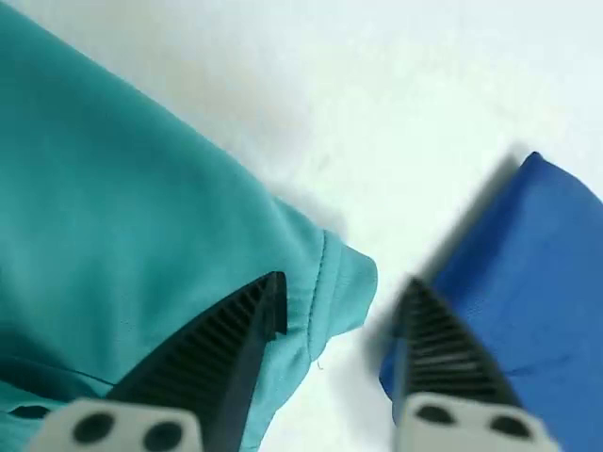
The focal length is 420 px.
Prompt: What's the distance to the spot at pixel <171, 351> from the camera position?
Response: approx. 9.4 cm

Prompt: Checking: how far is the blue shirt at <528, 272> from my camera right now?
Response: approx. 19.1 cm

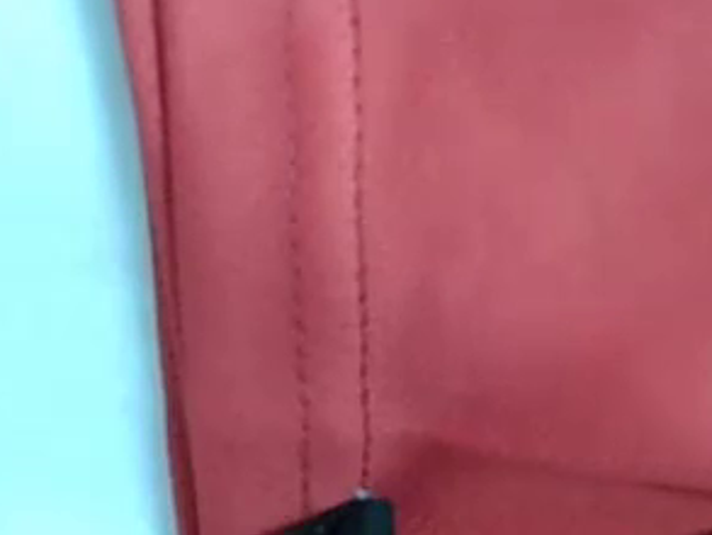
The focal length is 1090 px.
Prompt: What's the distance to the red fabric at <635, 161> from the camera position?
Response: approx. 10.5 cm

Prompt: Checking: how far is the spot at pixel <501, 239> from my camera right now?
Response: approx. 10.7 cm

